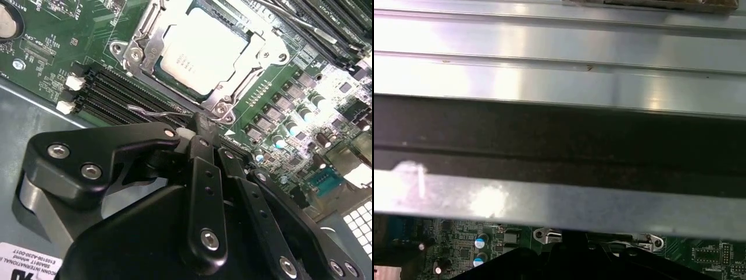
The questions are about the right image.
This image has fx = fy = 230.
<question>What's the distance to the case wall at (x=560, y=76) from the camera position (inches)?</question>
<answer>8.7 in.</answer>
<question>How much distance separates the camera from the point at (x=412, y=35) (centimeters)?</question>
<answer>21.5 cm.</answer>
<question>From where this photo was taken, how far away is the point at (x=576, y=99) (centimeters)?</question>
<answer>22.3 cm.</answer>
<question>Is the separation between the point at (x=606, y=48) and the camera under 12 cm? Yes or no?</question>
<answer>No.</answer>
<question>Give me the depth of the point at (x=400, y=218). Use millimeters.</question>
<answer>180 mm.</answer>
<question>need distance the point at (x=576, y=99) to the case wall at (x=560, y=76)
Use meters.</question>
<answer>0.027 m.</answer>
